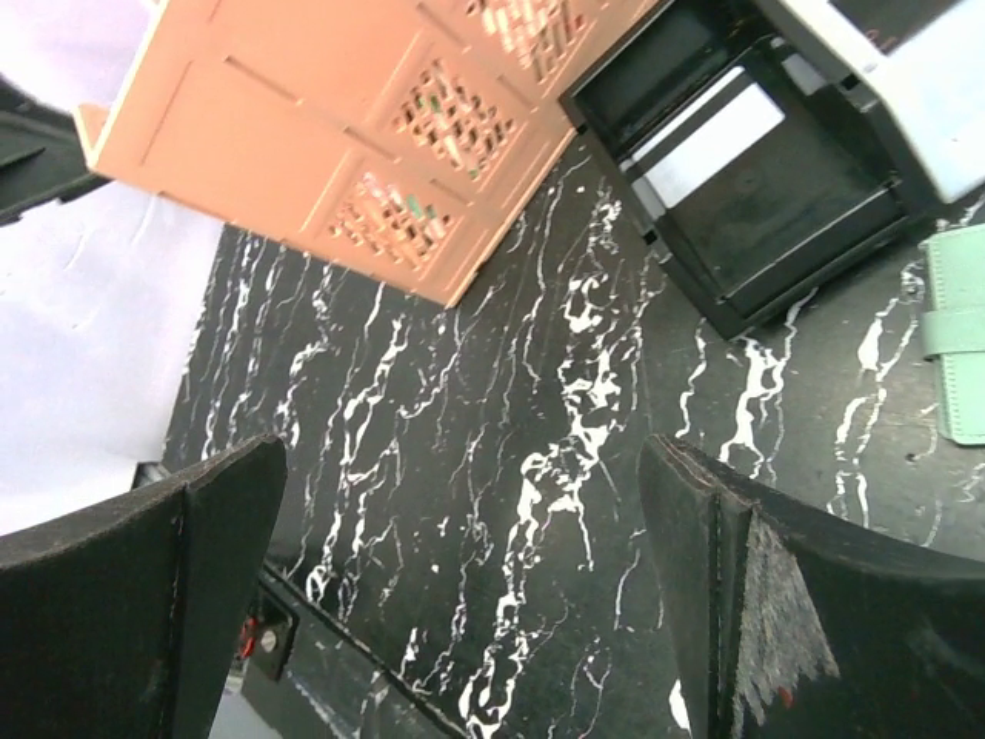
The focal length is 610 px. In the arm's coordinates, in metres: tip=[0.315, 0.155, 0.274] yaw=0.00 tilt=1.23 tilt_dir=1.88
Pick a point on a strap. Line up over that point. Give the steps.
Strap: pixel (951, 331)
Where the gripper would land: (757, 487)
Offset right in the picture ≈ 0.102 m
Offset up in the picture ≈ 0.068 m
Picture right, in the arm's axes = (cos(yaw), sin(yaw)) = (cos(0.00), sin(0.00)) = (1.000, 0.000)
Picture up, in the arm's axes = (-sin(yaw), cos(yaw)) = (0.000, 1.000)
Move = offset right * picture right + offset up * picture up = 0.102 * (1.000, 0.000) + 0.068 * (0.000, 1.000) = (0.102, 0.068) m
Target = tip + move = (0.315, 0.155) + (0.102, 0.068) = (0.417, 0.223) m
Distance to move = sqrt(0.102^2 + 0.068^2) = 0.123 m
Lined up before the move (within 0.02 m)? 0.123 >= 0.02, so no
